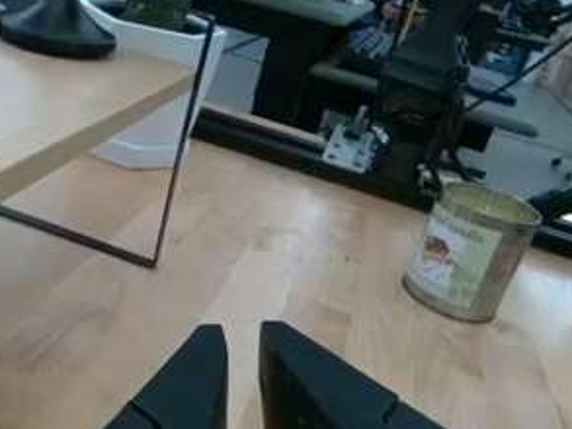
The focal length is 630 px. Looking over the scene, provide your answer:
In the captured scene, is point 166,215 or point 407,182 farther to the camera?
point 407,182

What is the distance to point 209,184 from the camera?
0.632 m

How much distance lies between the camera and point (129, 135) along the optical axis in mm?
598

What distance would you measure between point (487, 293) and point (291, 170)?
291 mm

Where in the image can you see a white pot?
(209, 49)

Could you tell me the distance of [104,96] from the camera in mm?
294

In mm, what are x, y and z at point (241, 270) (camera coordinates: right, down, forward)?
(-36, 43, 488)

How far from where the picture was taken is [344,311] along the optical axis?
18.82 inches

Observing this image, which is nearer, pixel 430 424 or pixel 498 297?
pixel 430 424

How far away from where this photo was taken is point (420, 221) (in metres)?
0.706

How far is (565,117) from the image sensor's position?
4.575m

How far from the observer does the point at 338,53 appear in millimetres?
1116

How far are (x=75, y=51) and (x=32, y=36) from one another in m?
0.024

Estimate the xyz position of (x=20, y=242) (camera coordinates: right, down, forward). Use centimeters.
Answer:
(-18.9, 2.0, 42.7)

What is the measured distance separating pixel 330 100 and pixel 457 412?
2.474 ft

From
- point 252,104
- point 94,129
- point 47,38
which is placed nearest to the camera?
point 94,129

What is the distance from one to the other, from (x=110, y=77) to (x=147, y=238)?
189mm

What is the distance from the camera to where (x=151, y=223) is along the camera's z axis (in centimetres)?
51.7
